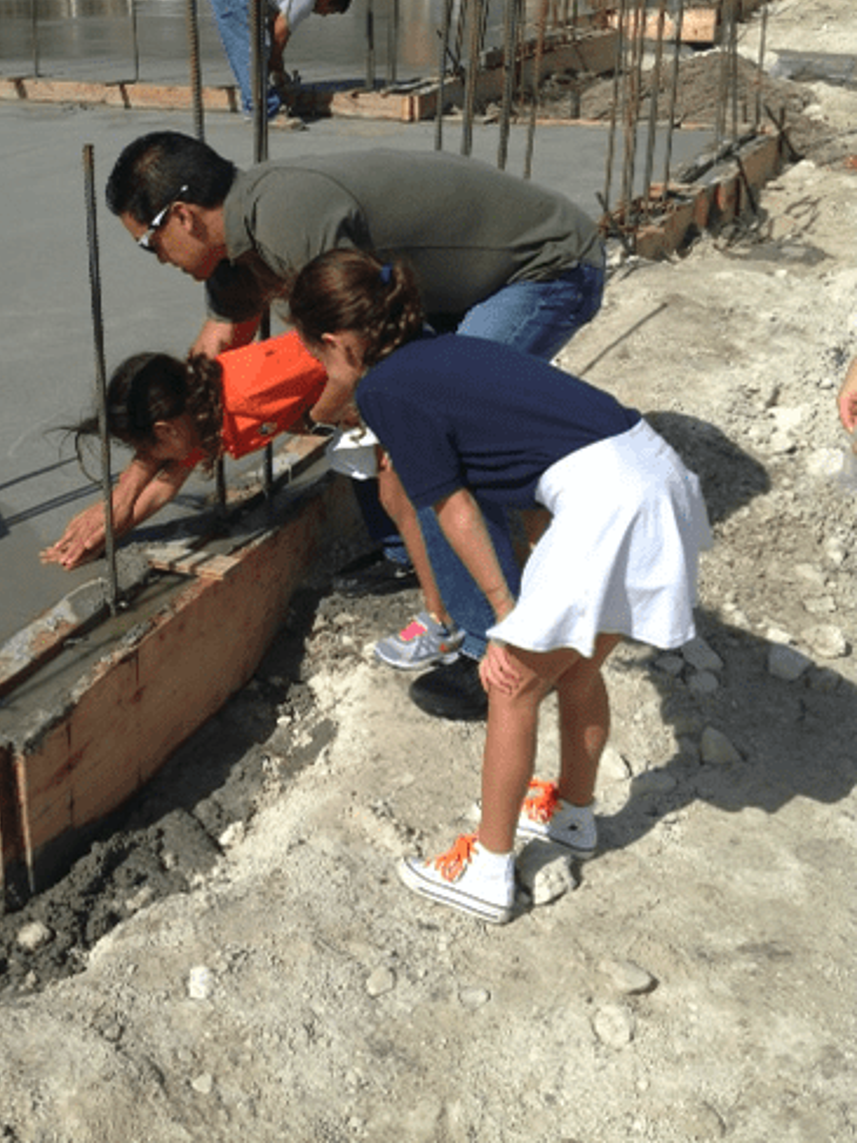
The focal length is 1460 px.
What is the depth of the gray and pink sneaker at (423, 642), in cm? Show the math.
Opposite edges: (373, 645), (461, 645)
True span parallel to the image plane ≈ 21.2 cm
Span in pixels = 461 - 373 = 88 px
Depth = focal length × true span / span in pixels = 1460 × 21.2 / 88 = 351.7 cm
